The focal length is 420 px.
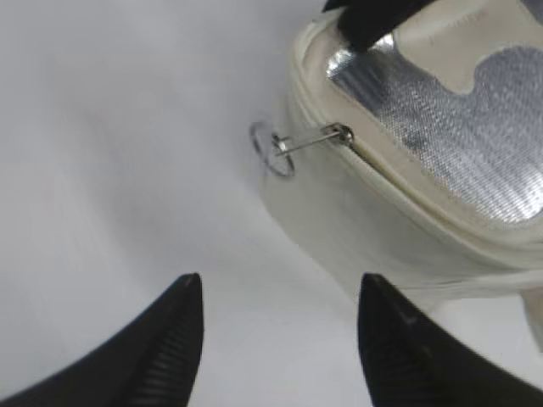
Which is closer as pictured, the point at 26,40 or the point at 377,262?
the point at 377,262

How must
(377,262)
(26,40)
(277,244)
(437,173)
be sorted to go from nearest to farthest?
(437,173) → (377,262) → (277,244) → (26,40)

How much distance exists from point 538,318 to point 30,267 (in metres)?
0.349

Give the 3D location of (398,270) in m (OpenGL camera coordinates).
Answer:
(0.062, -0.039, -0.205)

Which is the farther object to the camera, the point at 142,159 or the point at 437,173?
the point at 142,159

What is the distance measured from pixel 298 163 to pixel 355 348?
0.137 m

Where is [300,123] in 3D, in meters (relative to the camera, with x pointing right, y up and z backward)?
(0.014, 0.032, -0.200)

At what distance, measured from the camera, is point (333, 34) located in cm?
20.3

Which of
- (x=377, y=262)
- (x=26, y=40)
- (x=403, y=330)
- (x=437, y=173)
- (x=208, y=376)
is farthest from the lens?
(x=26, y=40)

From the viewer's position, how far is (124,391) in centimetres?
6.5

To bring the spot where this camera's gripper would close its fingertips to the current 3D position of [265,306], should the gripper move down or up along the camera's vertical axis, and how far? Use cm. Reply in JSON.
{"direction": "down", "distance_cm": 4.3}

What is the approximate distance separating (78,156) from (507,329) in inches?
13.07

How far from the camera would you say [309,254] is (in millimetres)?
295

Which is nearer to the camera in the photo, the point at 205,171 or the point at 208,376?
the point at 208,376

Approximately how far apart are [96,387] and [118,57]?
1.126 feet

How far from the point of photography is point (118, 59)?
0.358m

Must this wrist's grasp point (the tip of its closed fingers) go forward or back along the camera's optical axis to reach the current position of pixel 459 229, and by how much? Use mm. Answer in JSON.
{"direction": "forward", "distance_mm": 48}

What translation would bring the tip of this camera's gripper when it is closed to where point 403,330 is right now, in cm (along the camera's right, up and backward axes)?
(2.4, 0.6, 3.3)

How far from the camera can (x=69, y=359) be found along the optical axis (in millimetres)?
252

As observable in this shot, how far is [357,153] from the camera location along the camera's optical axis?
0.582 ft

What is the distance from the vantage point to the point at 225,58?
0.375m

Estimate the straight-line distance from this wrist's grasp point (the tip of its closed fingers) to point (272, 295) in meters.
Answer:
0.168

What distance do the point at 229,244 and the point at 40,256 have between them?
12.4 cm

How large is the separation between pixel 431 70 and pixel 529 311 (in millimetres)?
204

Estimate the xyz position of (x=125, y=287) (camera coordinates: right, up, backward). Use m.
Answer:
(-0.096, -0.064, -0.275)

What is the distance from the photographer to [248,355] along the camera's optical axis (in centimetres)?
26.5

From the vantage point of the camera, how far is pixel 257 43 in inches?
15.28
